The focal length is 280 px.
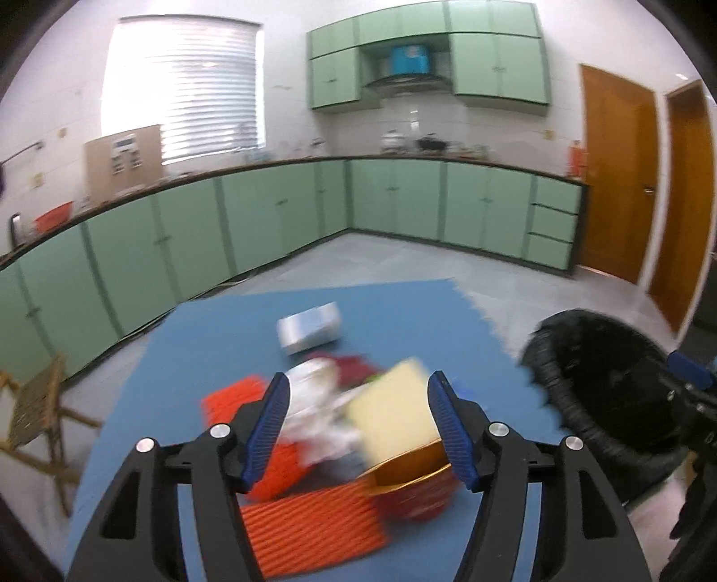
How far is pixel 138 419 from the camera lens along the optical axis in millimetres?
234

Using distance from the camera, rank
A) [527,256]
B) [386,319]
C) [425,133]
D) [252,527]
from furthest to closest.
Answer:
1. [425,133]
2. [527,256]
3. [386,319]
4. [252,527]

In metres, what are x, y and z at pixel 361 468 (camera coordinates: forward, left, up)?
(0.198, -0.002, -0.136)

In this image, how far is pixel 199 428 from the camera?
0.24 m

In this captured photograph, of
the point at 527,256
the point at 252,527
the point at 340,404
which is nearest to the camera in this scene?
the point at 252,527

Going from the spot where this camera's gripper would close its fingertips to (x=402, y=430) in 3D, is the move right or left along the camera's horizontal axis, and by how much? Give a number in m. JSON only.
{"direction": "right", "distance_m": 0.031}

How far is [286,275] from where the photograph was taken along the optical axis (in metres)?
1.80

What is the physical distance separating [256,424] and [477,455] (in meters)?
0.07

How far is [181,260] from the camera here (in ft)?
4.32

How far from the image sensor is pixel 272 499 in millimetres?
174

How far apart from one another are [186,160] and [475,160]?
84.21 inches

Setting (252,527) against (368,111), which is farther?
(368,111)

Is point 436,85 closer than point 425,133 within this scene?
Yes

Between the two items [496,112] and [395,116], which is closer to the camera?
[496,112]

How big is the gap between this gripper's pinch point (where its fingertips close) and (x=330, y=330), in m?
0.22

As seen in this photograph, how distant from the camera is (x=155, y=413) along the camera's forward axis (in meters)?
0.25

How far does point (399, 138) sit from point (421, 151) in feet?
0.80

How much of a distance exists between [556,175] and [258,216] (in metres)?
2.10

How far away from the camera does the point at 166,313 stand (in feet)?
4.29

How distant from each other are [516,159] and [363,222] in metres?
1.56

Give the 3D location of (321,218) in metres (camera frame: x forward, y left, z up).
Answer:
(2.230, 0.312, 0.728)

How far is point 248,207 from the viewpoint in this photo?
159.7 cm

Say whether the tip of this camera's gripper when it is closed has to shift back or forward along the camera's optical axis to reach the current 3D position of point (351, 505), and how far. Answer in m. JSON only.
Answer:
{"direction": "forward", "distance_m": 0.036}

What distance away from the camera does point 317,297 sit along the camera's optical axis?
0.48m

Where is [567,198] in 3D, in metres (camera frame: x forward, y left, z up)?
(1.405, -1.469, 0.744)

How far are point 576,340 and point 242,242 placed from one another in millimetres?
1778

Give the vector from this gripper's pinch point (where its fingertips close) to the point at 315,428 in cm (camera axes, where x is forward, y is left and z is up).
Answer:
(5.1, 3.1, -5.4)
